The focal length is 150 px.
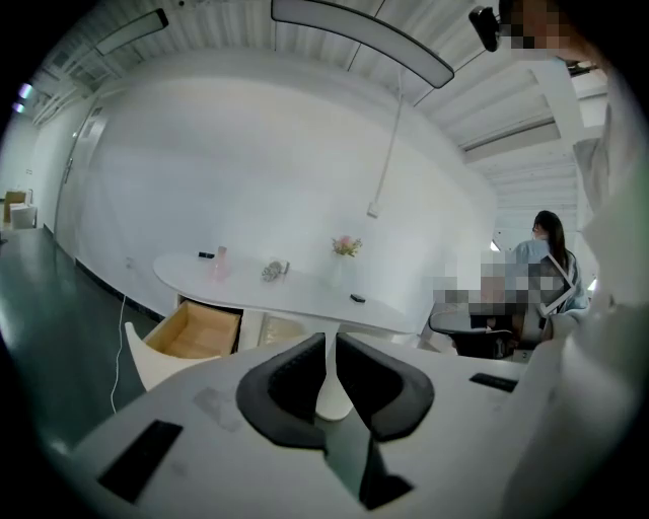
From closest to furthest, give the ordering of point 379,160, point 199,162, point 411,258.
point 199,162, point 379,160, point 411,258

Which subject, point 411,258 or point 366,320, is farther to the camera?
point 411,258

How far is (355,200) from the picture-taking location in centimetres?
101.4

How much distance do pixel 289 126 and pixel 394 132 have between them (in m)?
0.85

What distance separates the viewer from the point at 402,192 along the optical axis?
1087 mm

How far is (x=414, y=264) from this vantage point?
1202mm

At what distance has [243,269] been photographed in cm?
66.6

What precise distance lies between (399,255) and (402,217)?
1.002 feet

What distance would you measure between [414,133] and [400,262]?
1.18m

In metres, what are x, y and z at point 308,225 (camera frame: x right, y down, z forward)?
(-0.123, -0.213, 0.970)

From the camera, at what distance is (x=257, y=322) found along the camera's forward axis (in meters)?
0.56

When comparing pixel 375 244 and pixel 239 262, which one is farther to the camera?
pixel 375 244

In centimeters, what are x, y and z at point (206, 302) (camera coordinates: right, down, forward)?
(-32.2, 11.7, 33.6)

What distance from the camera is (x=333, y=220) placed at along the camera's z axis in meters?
1.00

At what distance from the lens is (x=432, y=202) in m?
1.17

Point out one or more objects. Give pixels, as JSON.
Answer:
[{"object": "seated person", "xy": [532, 251]}]

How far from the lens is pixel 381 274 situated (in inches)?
44.80

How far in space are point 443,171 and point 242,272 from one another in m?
1.83
